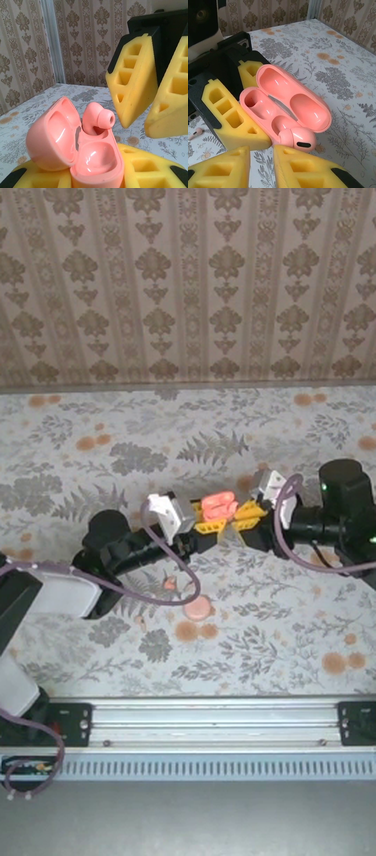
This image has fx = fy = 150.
Q: how far should the hand go to the side and up or down to be in front of the charging case at <290, 101>
No need to be exact.
A: 2 cm to the right, then 2 cm up
